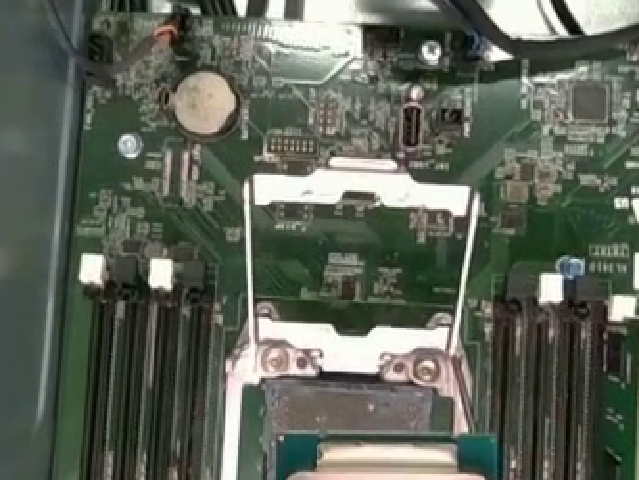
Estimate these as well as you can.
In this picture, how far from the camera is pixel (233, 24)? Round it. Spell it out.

twenty-five centimetres

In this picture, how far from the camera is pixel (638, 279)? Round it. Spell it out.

twenty-four centimetres

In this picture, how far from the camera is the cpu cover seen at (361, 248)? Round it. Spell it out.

twenty-four centimetres

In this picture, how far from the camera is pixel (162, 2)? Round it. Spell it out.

twenty-six centimetres

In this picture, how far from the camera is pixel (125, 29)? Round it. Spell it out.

twenty-five centimetres

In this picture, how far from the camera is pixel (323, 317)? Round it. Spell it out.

twenty-four centimetres

